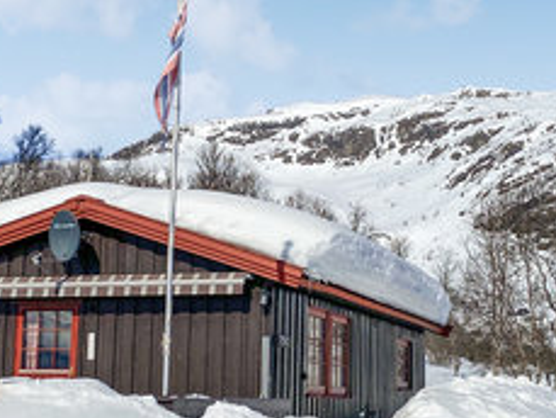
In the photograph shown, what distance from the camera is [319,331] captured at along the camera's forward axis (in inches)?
553

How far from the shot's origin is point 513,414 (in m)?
12.8

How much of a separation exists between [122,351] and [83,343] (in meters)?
0.62

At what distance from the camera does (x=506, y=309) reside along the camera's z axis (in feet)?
129

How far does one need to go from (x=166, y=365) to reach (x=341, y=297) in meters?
3.03

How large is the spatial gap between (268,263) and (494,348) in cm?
2905

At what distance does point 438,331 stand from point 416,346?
54cm

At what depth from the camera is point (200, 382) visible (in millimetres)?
12802

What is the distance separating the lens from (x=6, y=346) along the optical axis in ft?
45.9

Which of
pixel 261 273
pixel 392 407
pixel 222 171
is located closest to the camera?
pixel 261 273

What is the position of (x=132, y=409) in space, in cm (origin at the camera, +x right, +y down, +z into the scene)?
(-146, 201, 935)

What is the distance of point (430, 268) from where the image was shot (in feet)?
243

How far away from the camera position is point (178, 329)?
1311 cm

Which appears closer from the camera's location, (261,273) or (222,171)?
(261,273)

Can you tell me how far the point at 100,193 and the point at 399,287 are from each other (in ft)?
18.3

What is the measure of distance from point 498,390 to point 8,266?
7.52m

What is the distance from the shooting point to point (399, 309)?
1624 centimetres

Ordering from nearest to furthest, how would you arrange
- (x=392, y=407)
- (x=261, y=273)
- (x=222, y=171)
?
1. (x=261, y=273)
2. (x=392, y=407)
3. (x=222, y=171)

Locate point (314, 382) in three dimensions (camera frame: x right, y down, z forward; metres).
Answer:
(0.53, 2.56, 13.76)

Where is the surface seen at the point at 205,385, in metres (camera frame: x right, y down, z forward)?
(-1.00, 2.41, 12.78)

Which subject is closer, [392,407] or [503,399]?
[503,399]

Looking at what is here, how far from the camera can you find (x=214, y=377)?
12748 mm
